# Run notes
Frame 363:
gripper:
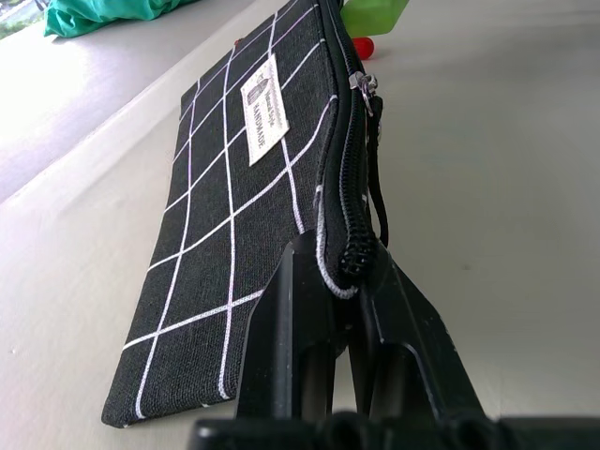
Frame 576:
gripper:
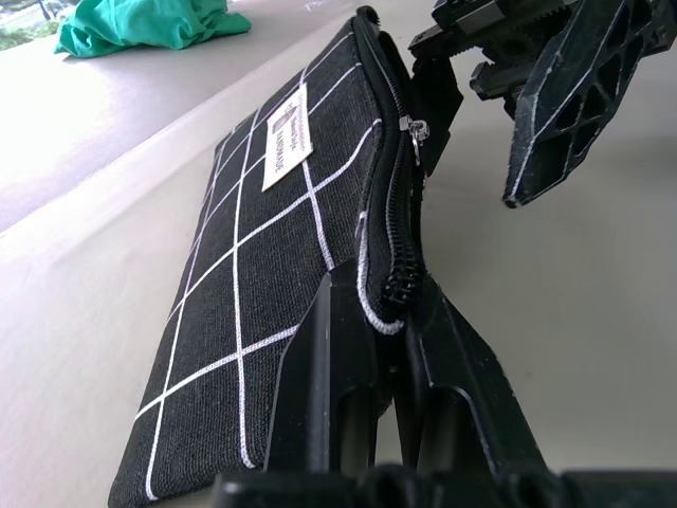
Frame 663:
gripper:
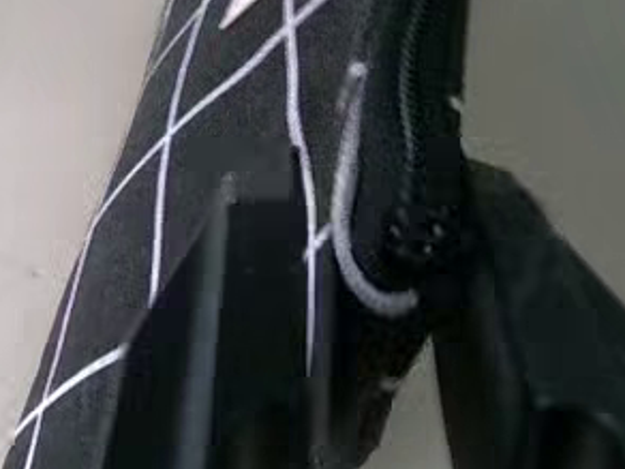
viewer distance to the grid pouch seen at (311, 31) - 0.126 m
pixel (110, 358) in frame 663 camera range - 0.129 m
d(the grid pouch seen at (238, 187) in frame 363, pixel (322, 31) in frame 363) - 0.073 m
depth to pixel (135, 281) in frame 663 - 0.134 m
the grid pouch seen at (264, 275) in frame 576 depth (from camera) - 0.127 m
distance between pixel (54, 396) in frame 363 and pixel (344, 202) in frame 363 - 0.123 m
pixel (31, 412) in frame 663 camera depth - 0.148 m
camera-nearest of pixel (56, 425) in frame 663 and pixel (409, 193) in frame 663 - pixel (409, 193) in frame 663
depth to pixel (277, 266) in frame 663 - 0.079 m
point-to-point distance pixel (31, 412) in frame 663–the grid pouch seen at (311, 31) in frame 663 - 0.081 m
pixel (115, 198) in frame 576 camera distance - 0.226 m
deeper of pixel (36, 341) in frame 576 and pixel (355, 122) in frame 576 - pixel (36, 341) in frame 576
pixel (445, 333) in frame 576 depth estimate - 0.067 m
